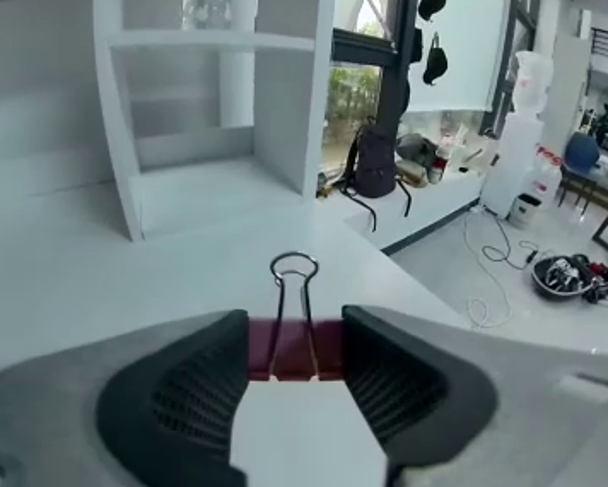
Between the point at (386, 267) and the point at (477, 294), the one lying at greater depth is the point at (477, 294).
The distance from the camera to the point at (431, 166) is 1.4 metres.
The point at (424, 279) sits 1.4 metres from the camera.
